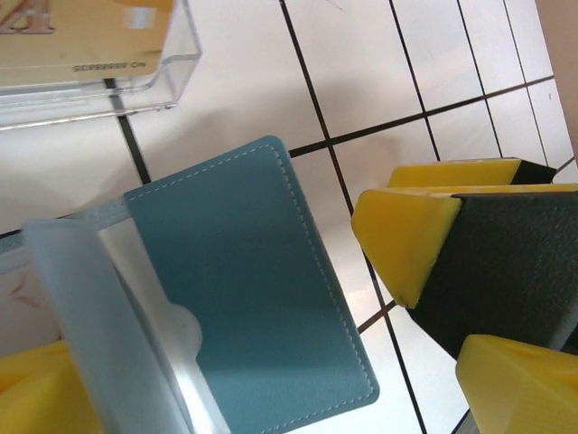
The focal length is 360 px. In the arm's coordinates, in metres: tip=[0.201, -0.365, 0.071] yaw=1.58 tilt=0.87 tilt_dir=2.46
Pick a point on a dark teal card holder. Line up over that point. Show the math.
Dark teal card holder: pixel (229, 235)
Spot straight below the gripper: (219, 331)
Offset right in the image ≈ -0.002 m
Offset up in the image ≈ 0.033 m
Image right, in the arm's axes = (cos(yaw), sin(yaw)) = (cos(1.58), sin(1.58)) = (-0.009, 1.000)
Image up, in the arm's axes = (-sin(yaw), cos(yaw)) = (-1.000, -0.009)
Move = offset right × image right + offset up × image up = -0.002 × (-0.009, 1.000) + 0.033 × (-1.000, -0.009) = (-0.033, -0.002) m
Target = tip + move = (0.201, -0.365) + (-0.033, -0.002) = (0.168, -0.367) m
Distance to move = √((-0.033)² + (-0.002)²) = 0.033 m
Lined up before moving (within 0.02 m)? 0.033 ≥ 0.02, so no
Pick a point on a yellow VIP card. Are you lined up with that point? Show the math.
Yellow VIP card: pixel (52, 40)
Spot straight below the gripper: (219, 331)
Offset right in the image ≈ -0.059 m
Offset up in the image ≈ 0.088 m
Image right, in the arm's axes = (cos(yaw), sin(yaw)) = (cos(1.58), sin(1.58)) = (-0.009, 1.000)
Image up, in the arm's axes = (-sin(yaw), cos(yaw)) = (-1.000, -0.009)
Move = offset right × image right + offset up × image up = -0.059 × (-0.009, 1.000) + 0.088 × (-1.000, -0.009) = (-0.087, -0.060) m
Target = tip + move = (0.201, -0.365) + (-0.087, -0.060) = (0.114, -0.425) m
Distance to move = √((-0.087)² + (-0.060)²) = 0.106 m
Lined up (within 0.02 m)? 0.106 ≥ 0.02, so no
